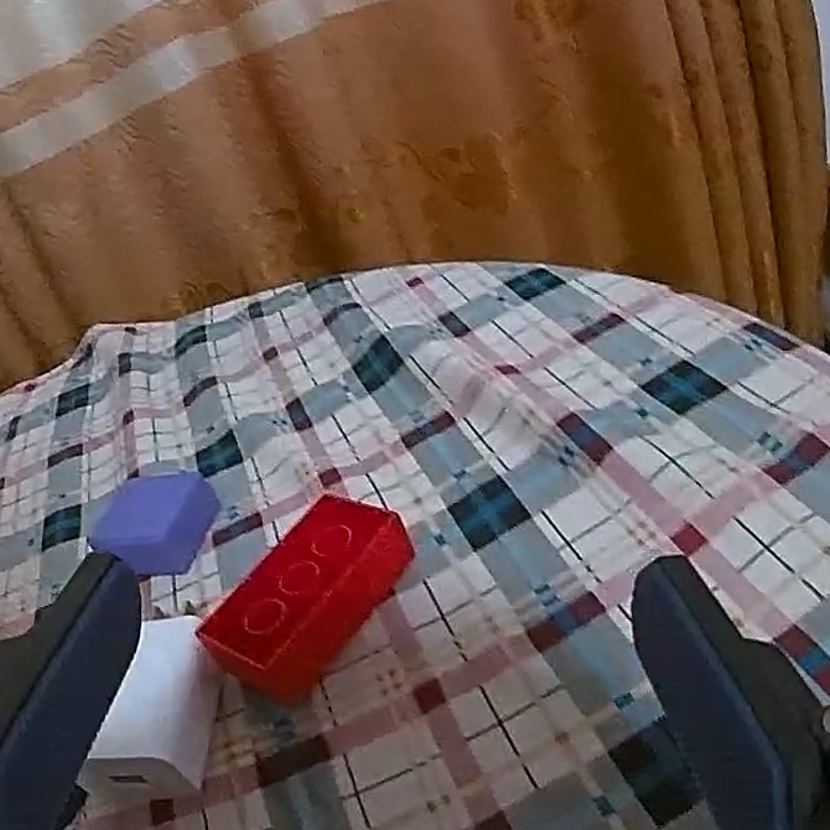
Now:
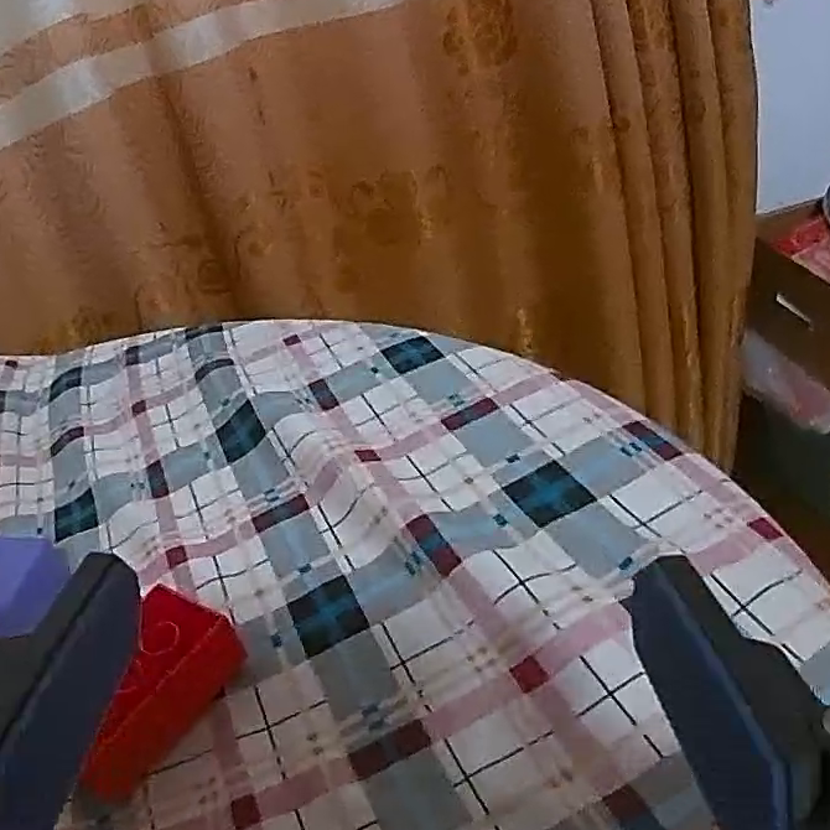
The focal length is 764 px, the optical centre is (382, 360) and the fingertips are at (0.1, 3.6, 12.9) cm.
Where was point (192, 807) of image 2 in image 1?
[374, 698]
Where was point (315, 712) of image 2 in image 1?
[488, 597]
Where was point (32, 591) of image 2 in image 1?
[187, 524]
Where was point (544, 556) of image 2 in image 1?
[687, 438]
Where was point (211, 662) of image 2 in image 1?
[383, 561]
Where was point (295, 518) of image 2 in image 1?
[443, 432]
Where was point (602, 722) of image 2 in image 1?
[762, 573]
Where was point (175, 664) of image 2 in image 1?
[346, 567]
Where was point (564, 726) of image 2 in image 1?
[728, 580]
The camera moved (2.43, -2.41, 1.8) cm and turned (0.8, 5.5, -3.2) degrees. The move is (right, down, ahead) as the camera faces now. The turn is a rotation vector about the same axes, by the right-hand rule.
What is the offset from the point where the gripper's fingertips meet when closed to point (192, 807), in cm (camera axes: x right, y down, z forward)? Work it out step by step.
In image 1: (374, 698)
Lens distortion: too large to triangulate
Estimated depth ≈ 17.1 cm
Right of the camera ≈ -5.0 cm
Down from the camera ≈ 11.7 cm
From the fingertips = (right, down, depth) - fingertips = (-5.0, 11.7, 17.1) - (0.1, 3.6, 12.9) = (-5.1, 8.1, 4.2) cm
Would closing now pinch that exact spot? no
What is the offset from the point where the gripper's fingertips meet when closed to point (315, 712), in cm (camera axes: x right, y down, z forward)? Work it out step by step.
In image 1: (488, 597)
Lens distortion: too large to triangulate
Estimated depth ≈ 19.0 cm
Right of the camera ≈ -1.8 cm
Down from the camera ≈ 9.5 cm
From the fingertips = (right, down, depth) - fingertips = (-1.8, 9.5, 19.0) - (0.1, 3.6, 12.9) = (-1.9, 5.9, 6.1) cm
Would closing now pinch that exact spot? no
